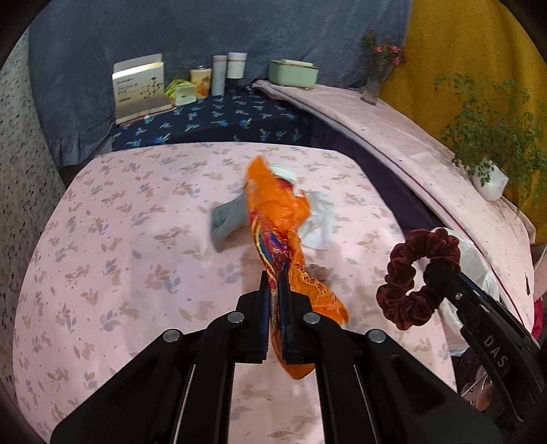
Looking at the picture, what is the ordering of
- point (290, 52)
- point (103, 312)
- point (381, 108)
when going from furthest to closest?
point (381, 108) → point (290, 52) → point (103, 312)

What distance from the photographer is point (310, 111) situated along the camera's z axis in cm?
64.9

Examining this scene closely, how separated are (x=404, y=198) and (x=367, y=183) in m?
0.279

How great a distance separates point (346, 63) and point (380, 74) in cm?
20.7

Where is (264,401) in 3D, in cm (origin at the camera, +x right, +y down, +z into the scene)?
(-0.9, 17.4, 14.9)

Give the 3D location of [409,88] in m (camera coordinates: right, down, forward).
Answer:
(0.744, -0.737, 0.803)

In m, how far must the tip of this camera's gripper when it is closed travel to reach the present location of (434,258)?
0.129

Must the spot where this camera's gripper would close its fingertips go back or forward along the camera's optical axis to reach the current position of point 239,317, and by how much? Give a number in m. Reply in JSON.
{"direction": "back", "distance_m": 0.055}

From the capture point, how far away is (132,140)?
0.462m

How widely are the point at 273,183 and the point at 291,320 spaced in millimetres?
101

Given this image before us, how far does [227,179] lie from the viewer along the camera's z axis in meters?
0.349

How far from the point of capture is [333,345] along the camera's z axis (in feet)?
0.200

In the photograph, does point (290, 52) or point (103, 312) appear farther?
point (290, 52)

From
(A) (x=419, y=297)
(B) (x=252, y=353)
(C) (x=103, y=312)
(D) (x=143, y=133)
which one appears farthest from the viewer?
(D) (x=143, y=133)

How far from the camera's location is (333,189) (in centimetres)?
37.6

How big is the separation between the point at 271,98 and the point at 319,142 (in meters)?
0.294

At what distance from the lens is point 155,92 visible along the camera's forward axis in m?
0.618

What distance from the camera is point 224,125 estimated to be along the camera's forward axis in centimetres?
57.4

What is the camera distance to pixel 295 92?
0.700m

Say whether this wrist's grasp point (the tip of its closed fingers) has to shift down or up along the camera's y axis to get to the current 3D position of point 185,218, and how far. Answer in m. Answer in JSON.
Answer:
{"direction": "up", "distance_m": 0.039}

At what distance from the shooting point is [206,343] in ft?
0.198

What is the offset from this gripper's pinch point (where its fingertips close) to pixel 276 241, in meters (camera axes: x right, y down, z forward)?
(0.002, -0.022, 0.005)

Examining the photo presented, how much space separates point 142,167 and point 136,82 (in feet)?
1.726

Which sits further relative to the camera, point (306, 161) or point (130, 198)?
point (306, 161)

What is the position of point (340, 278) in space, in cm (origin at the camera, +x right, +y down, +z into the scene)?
(8.6, 7.3, 25.6)

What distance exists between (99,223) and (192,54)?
77.6cm

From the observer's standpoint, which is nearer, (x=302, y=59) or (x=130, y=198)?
(x=130, y=198)
